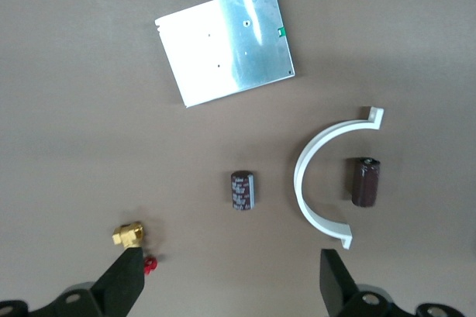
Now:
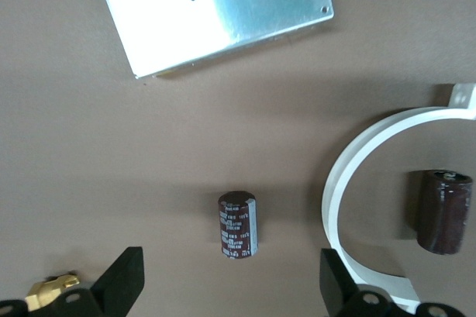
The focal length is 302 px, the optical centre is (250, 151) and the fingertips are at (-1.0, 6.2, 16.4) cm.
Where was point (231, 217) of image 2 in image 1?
[238, 185]
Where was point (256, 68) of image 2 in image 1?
[253, 97]
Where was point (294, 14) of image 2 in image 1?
[273, 74]
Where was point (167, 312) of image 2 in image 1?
[198, 246]
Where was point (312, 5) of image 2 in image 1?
[282, 69]
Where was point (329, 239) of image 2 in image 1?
[298, 200]
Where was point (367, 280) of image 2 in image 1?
[324, 225]
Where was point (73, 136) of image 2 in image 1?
[143, 137]
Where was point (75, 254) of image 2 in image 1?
[139, 211]
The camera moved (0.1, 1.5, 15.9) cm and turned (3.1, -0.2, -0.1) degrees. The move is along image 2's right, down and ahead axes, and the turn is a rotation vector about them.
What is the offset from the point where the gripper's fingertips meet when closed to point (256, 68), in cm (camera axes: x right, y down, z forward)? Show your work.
Same point in image 1: (253, 97)
Lens distortion: small
Without the rotation = (253, 97) rotated by (-3.1, 0.2, 0.1) degrees = (254, 114)
Parallax in y = 114 - 68 = 46 px
Pixels from centre = 114 - 151 = -37 px
Depth = (focal length * move down - pixels from centre * move ahead) / parallax = (302 * 1.5 - (-37) * 15.9) / 46 = (453 - (-588.3)) / 46 = 1041.3 / 46 = 22.6 cm
Right of the camera = (x - centre x) * depth / focal length = (256 - 250) * 22.6 / 302 = 0.4 cm
Down from the camera = (y - centre y) * depth / focal length = (68 - 151) * 22.6 / 302 = -6.2 cm
Offset = (right, down, depth) - fingertips = (0.4, -6.2, 22.6) - (-1.0, 6.2, 16.4) = (1.4, -12.4, 6.2) cm
Would closing now pinch that exact spot? no
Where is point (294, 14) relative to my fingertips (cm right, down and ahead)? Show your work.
Same point in image 1: (273, 74)
Lens distortion: small
Without the rotation = (273, 74) rotated by (-3.1, 0.2, 0.1) degrees = (274, 91)
Parallax in y = 91 - 14 = 77 px
Pixels from centre = 91 - 151 = -60 px
Depth = (focal length * move down - pixels from centre * move ahead) / parallax = (302 * 1.5 - (-60) * 15.9) / 77 = (453 - (-954)) / 77 = 1407 / 77 = 18.3 cm
Right of the camera = (x - centre x) * depth / focal length = (294 - 250) * 18.3 / 302 = 2.7 cm
Down from the camera = (y - centre y) * depth / focal length = (14 - 151) * 18.3 / 302 = -8.3 cm
Offset = (right, down, depth) - fingertips = (2.7, -8.3, 18.3) - (-1.0, 6.2, 16.4) = (3.7, -14.5, 1.9) cm
Would closing now pinch that exact spot? no
